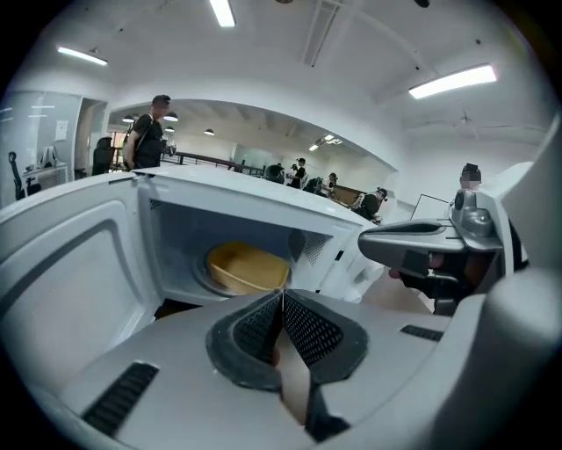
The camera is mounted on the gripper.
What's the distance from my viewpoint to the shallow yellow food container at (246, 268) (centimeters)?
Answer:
Somewhere near 31.1 cm.
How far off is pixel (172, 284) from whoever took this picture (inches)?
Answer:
Somewhere near 8.1 in.
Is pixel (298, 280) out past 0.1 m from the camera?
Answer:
yep
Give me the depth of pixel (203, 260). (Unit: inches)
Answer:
The camera is 11.8 in from pixel (203, 260).
